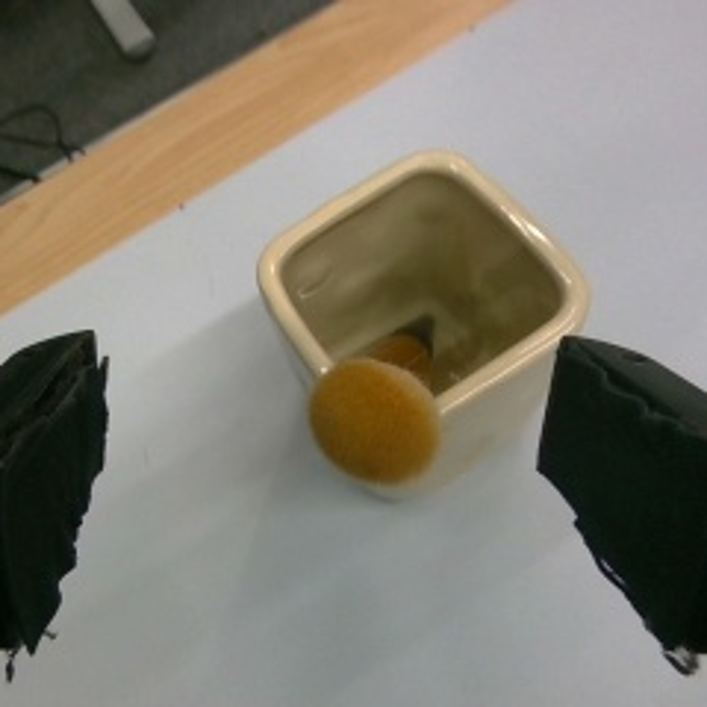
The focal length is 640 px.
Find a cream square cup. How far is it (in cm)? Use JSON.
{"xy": [422, 248], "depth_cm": 25.1}
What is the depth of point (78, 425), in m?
0.09
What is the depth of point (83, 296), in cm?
35.0
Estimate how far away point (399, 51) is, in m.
0.40
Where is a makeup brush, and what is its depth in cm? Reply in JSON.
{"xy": [375, 425], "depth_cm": 13.6}
